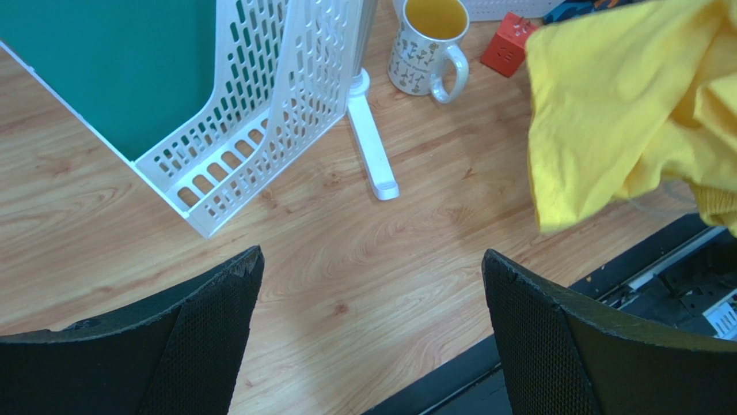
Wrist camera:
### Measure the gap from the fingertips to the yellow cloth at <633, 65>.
about 322mm

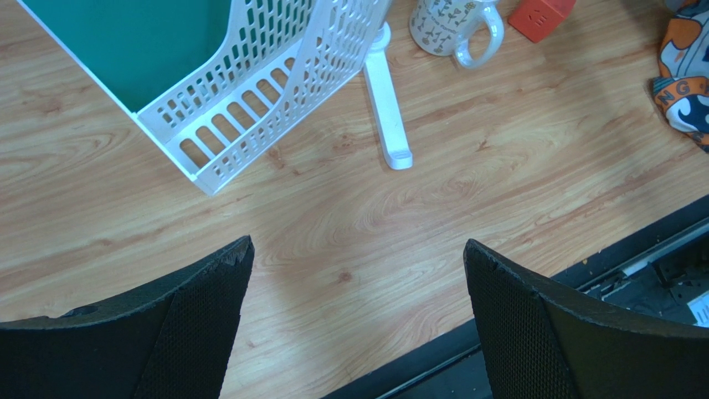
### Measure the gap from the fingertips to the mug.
about 389mm

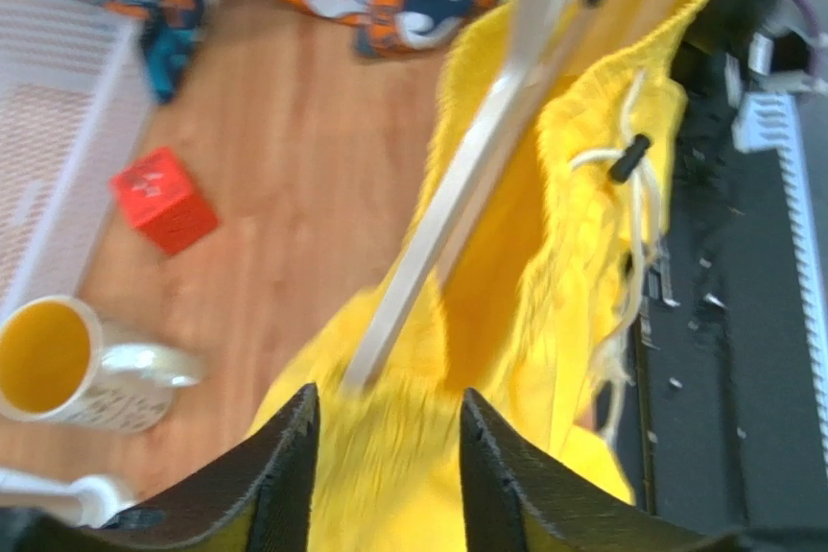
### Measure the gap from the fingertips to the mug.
about 343mm

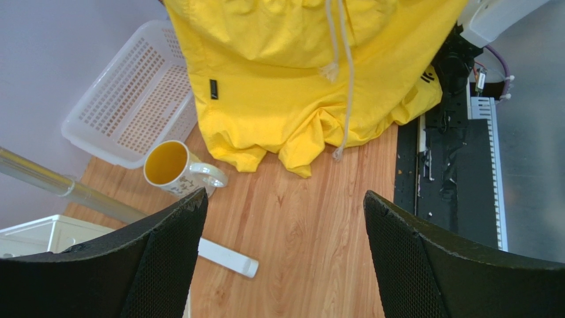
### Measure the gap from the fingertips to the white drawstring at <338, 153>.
about 405mm

